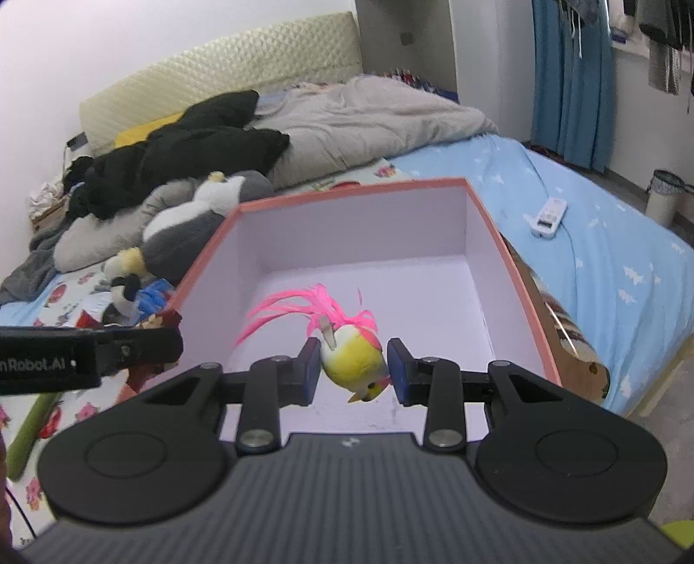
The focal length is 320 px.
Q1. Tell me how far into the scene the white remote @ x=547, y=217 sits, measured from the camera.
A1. 45.5 centimeters

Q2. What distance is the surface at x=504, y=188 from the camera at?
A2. 56.0 centimeters

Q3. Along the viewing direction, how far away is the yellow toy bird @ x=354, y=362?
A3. 14.0 centimeters

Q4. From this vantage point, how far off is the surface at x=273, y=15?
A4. 145.2 centimeters

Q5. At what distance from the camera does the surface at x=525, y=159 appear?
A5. 66.2 centimeters

